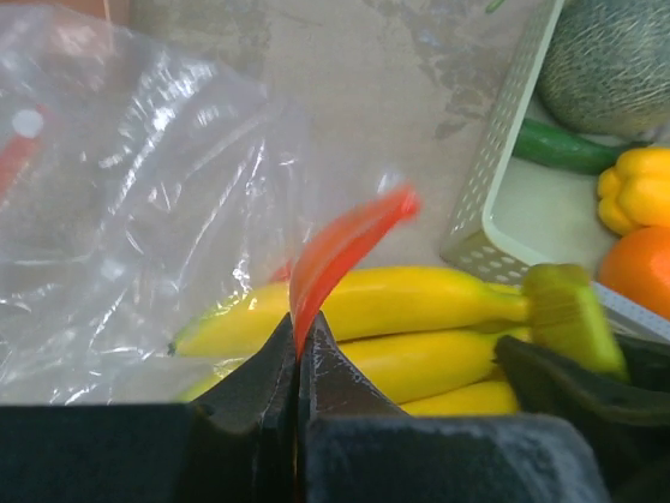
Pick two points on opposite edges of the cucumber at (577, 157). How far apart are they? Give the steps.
Real size ≈ 2.7 cm
Opposite edges: (574, 171), (582, 137)
Size in the image = √((582 - 574)² + (171 - 137)²) = 35 px
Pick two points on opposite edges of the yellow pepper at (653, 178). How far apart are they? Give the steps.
Real size ≈ 5.8 cm
Opposite edges: (653, 148), (653, 225)
Size in the image = 225 - 148 = 77 px
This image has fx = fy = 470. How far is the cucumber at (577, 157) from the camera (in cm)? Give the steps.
Distance from the camera = focal length × real size / size in the image = 470 × 2.7 / 35 = 36.3 cm
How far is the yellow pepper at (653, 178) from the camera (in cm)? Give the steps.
Distance from the camera = focal length × real size / size in the image = 470 × 5.8 / 77 = 35.4 cm
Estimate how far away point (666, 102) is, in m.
0.319
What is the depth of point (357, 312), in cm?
22.6
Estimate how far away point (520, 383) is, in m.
0.198
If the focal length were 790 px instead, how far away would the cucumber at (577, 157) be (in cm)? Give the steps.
Distance from the camera = focal length × real size / size in the image = 790 × 2.7 / 35 = 60.9 cm
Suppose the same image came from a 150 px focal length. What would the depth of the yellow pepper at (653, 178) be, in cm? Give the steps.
Distance from the camera = focal length × real size / size in the image = 150 × 5.8 / 77 = 11.3 cm
